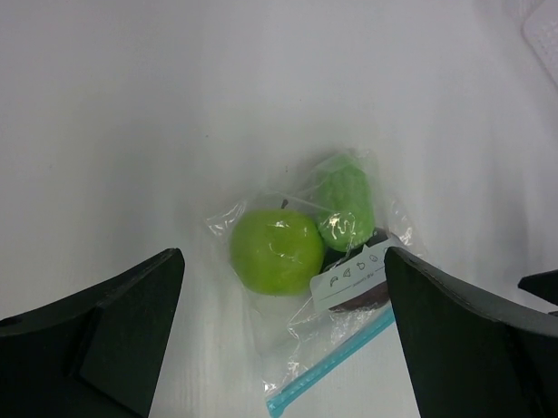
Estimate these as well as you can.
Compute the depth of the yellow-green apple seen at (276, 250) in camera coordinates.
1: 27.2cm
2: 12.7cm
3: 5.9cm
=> 1
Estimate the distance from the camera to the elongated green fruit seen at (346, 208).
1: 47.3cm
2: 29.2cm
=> 2
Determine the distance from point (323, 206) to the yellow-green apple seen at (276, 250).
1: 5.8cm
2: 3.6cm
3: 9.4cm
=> 1
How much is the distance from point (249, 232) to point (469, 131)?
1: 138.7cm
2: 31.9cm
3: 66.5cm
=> 2
